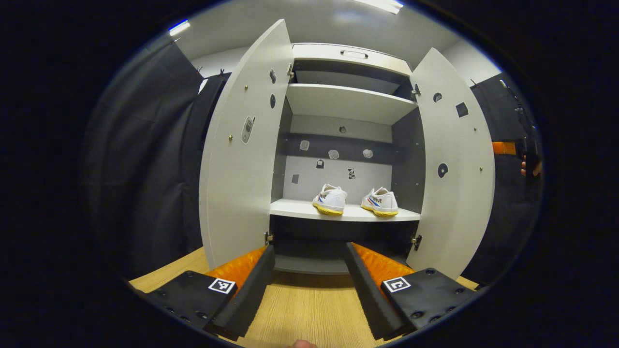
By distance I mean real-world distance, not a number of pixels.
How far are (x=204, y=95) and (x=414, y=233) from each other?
154.7 cm

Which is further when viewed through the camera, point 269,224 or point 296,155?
point 296,155

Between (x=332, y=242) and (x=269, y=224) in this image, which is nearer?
(x=269, y=224)

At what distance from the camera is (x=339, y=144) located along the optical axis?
2.118 ft

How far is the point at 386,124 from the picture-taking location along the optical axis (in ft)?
2.069

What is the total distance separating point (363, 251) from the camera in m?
0.123

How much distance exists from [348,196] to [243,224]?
0.508m

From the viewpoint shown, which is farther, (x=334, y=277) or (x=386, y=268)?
(x=334, y=277)

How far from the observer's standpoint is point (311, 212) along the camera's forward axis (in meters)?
0.405

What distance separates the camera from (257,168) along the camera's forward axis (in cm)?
29.1

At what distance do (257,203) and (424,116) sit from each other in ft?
1.850

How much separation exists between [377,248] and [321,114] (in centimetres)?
71.2

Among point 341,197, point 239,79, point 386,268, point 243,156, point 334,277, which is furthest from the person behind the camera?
point 334,277

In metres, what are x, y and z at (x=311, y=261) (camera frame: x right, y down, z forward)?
(0.009, 0.338, 0.473)

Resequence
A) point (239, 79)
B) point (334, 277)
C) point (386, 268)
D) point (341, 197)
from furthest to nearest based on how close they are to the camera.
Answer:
point (334, 277) > point (341, 197) > point (239, 79) > point (386, 268)

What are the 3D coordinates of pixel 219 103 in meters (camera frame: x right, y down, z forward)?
(-0.108, -0.102, 0.145)

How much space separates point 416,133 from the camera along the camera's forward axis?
0.430m

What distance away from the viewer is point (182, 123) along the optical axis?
0.698 metres

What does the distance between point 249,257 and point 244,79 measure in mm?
252

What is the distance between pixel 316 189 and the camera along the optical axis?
662mm

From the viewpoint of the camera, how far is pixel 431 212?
325 millimetres

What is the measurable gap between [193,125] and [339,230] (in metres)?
1.157

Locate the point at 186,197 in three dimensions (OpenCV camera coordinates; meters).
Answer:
(-0.796, 0.152, 0.774)
